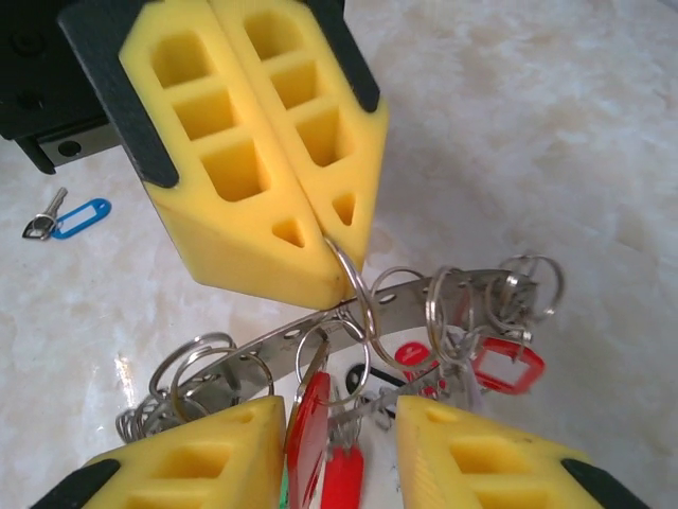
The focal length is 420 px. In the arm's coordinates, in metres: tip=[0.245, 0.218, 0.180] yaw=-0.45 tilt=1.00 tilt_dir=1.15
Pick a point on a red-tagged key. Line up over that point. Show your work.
Red-tagged key: pixel (342, 485)
Where the gripper would land: (352, 474)
Error right in the picture ≈ -0.005 m
Error up in the picture ≈ -0.005 m
Picture right, in the arm's axes = (cos(yaw), sin(yaw)) = (cos(-0.45), sin(-0.45)) = (0.900, -0.435)
Picture up, in the arm's axes = (-sin(yaw), cos(yaw)) = (0.435, 0.900)
Move = error right × picture right + error up × picture up = -0.005 × (0.900, -0.435) + (-0.005) × (0.435, 0.900) = (-0.007, -0.002) m
Target = tip + move = (0.245, 0.218) + (-0.007, -0.002) = (0.238, 0.216) m
Length of the move = √((-0.007)² + (-0.002)²) = 0.007 m
Already lined up (within 0.02 m)? 0.007 < 0.02, so yes
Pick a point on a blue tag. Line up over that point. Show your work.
Blue tag: pixel (71, 223)
Where the gripper would land: (352, 474)
Error right in the picture ≈ -0.222 m
Error up in the picture ≈ 0.181 m
Picture right, in the arm's axes = (cos(yaw), sin(yaw)) = (cos(-0.45), sin(-0.45)) = (0.900, -0.435)
Picture up, in the arm's axes = (-sin(yaw), cos(yaw)) = (0.435, 0.900)
Move = error right × picture right + error up × picture up = -0.222 × (0.900, -0.435) + 0.181 × (0.435, 0.900) = (-0.121, 0.259) m
Target = tip + move = (0.245, 0.218) + (-0.121, 0.259) = (0.124, 0.477) m
Length of the move = √((-0.121)² + 0.259²) = 0.286 m
Already lined up (within 0.02 m)? 0.286 ≥ 0.02, so no
